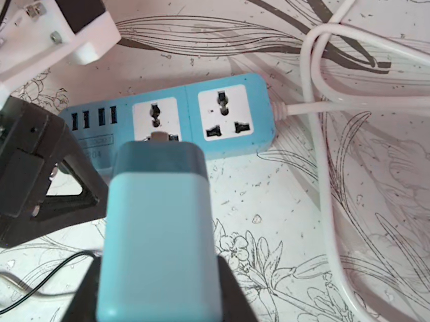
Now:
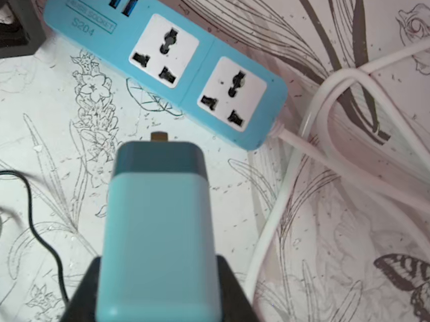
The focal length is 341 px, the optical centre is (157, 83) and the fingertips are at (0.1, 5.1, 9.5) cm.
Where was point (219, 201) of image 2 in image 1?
[265, 194]
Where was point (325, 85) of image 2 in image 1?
[303, 50]
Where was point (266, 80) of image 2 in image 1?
[242, 82]
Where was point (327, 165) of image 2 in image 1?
[346, 110]
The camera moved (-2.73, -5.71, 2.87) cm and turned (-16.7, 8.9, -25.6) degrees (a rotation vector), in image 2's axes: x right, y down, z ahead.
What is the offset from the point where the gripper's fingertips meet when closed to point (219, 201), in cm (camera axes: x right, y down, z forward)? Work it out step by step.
In image 1: (265, 194)
Lens distortion: small
With the camera's turn undone = (265, 194) rotated by (16.7, -8.9, 25.6) degrees = (174, 113)
Disparity in y = 113 − 201 = -88 px
Pixels from centre = 113 − 83 = 30 px
Depth = (focal length × move down − pixels from centre × move ahead) / disparity = (341 × (-5.71) − 30 × 2.87) / (-88) = (-1947.11 − 86.1) / (-88) = -2033.21 / (-88) = 23.1 cm
Right of the camera ≈ 4.2 cm
Down from the camera ≈ 7.5 cm
Offset = (right, down, depth) − fingertips = (4.2, 7.5, 23.1) − (0.1, 5.1, 9.5) = (4.1, 2.4, 13.6) cm
Between the fingers? no
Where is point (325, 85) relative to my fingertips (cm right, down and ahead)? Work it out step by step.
In image 1: (303, 50)
Lens distortion: small
With the camera's turn undone = (303, 50) rotated by (16.7, -8.9, 25.6) degrees = (272, 8)
Disparity in y = 8 − 85 = -77 px
Pixels from centre = 8 − 83 = -75 px
Depth = (focal length × move down − pixels from centre × move ahead) / disparity = (341 × (-5.71) − (-75) × 2.87) / (-77) = (-1947.11 − (-215.25)) / (-77) = -1731.86 / (-77) = 22.5 cm
Right of the camera = (x − centre x) × depth / focal length = (325 − 157) × 22.5 / 341 = 11.1 cm
Down from the camera = (y − centre y) × depth / focal length = (85 − 83) × 22.5 / 341 = 0.1 cm
Offset = (right, down, depth) − fingertips = (11.1, 0.1, 22.5) − (0.1, 5.1, 9.5) = (11.0, -5.0, 13.0) cm
Between the fingers? no
